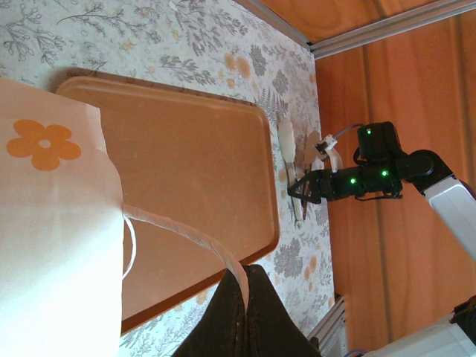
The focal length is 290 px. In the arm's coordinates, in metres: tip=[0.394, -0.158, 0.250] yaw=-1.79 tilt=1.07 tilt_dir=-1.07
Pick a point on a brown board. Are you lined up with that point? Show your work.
Brown board: pixel (190, 155)
Where the gripper would land if lowered straight down: (8, 247)
Gap right in the picture ≈ 0.197 m
Gap up in the picture ≈ 0.113 m
Picture right, in the arm's axes = (cos(yaw), sin(yaw)) = (cos(-1.79), sin(-1.79)) = (-0.217, -0.976)
Picture up, in the arm's axes = (-sin(yaw), cos(yaw)) = (0.976, -0.217)
Move = gap right * picture right + gap up * picture up = 0.197 * (-0.217, -0.976) + 0.113 * (0.976, -0.217) = (0.068, -0.217) m
New position = tip + move = (0.394, -0.158) + (0.068, -0.217) = (0.462, -0.375) m
Distance to move = sqrt(0.068^2 + (-0.217)^2) = 0.227 m
Lined up (within 0.02 m)? 0.227 >= 0.02, so no
